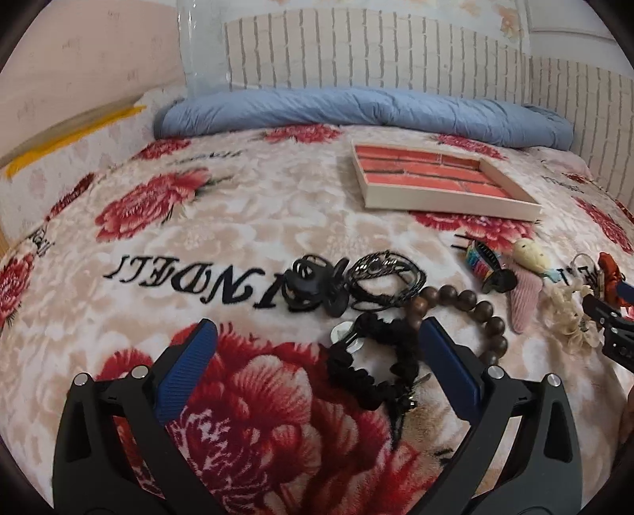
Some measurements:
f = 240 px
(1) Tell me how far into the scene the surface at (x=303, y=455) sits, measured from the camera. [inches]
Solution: 3.9 inches
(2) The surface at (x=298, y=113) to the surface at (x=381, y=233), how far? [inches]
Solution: 28.0 inches
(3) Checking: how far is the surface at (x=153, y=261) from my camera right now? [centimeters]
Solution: 24.5 centimeters
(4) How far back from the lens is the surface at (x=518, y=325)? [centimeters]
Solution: 15.8 centimeters
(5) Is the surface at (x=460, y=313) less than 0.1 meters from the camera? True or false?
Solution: False
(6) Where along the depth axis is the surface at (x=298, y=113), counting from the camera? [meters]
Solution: 0.783 meters
